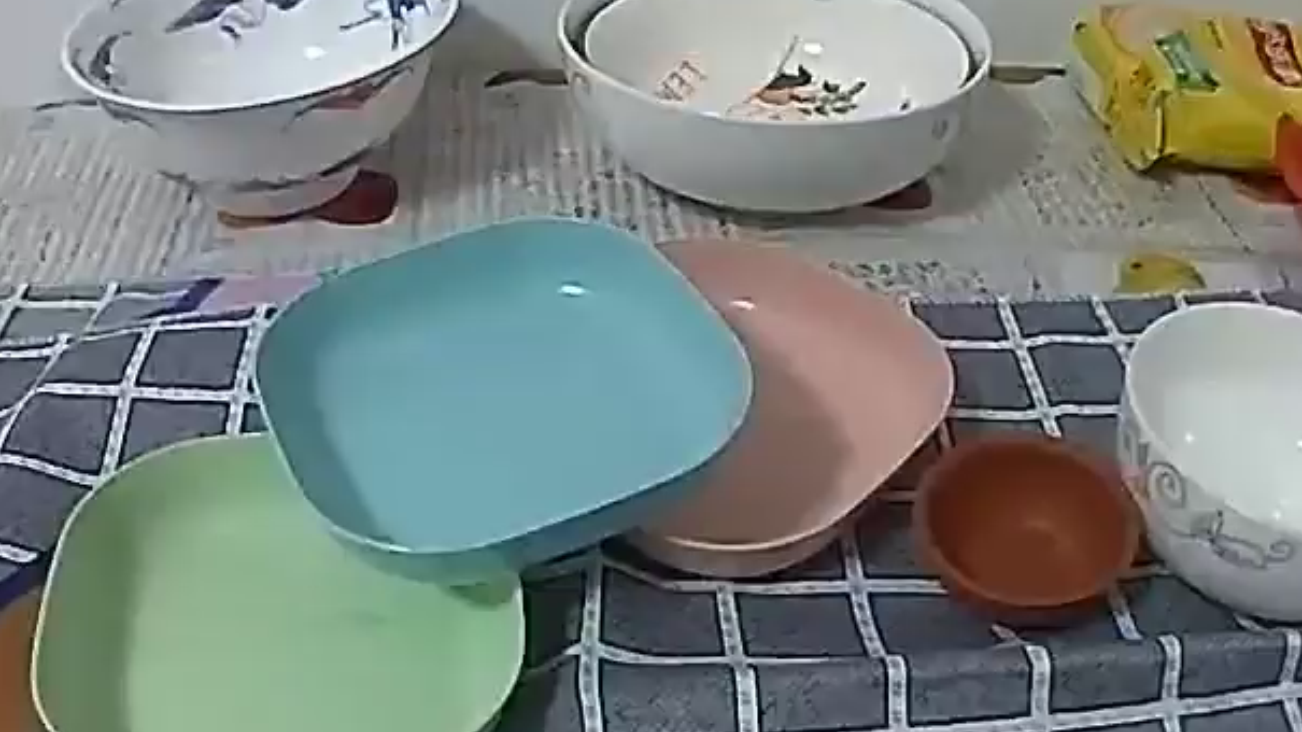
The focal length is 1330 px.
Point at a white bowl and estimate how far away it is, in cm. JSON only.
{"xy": [1296, 470], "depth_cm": 43.6}
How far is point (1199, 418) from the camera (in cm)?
44.3
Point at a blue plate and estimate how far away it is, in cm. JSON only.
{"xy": [483, 401], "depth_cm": 43.0}
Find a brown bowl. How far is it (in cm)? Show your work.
Location: (1021, 528)
Edges: (926, 472), (1116, 581)
Apparent span = sqrt((1116 - 926)**2 + (581 - 472)**2) = 219 px
Physical span ~ 7.1 cm
Distance = focal length * physical span / apparent span = 1330 * 7.1 / 219 = 43.1 cm
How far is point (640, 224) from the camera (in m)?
0.58
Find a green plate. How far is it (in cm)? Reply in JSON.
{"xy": [220, 644], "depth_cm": 38.3}
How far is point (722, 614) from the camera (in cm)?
40.5
